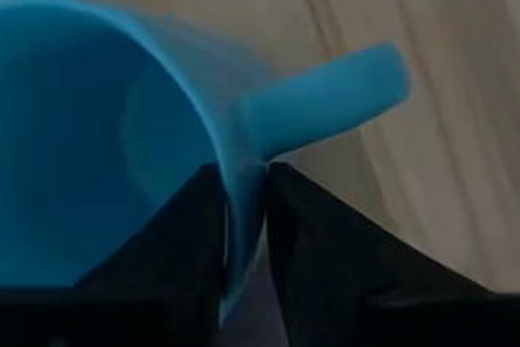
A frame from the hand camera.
Input: If you ran np.fliplr on the photo, which side would the blue mug located at <58, 142> appear on, left or right?
Output: Right.
Input: To tow the handle located at <333, 95> over to the blue mug located at <58, 142>, which way should the robot drag it, right or left?
Output: Left.
Input: If a sonar at the camera pinged, whose echo would come back last, the handle located at <333, 95> or the blue mug located at <58, 142>?
Output: The blue mug.
